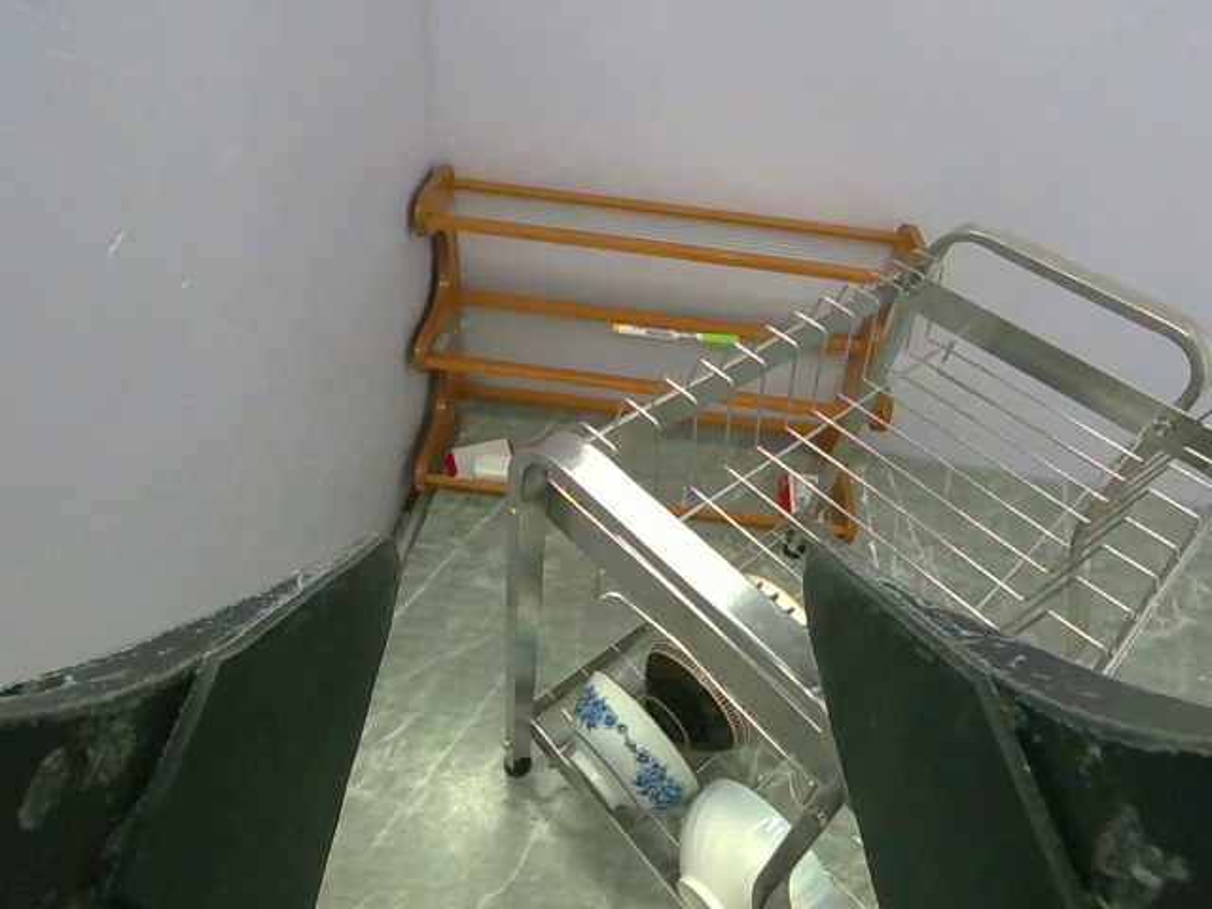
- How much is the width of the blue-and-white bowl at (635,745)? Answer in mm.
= 98
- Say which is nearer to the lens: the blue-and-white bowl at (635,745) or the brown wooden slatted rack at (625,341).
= blue-and-white bowl
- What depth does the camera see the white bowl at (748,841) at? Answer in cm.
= 47.8
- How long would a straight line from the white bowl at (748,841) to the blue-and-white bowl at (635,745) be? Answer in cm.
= 9.5
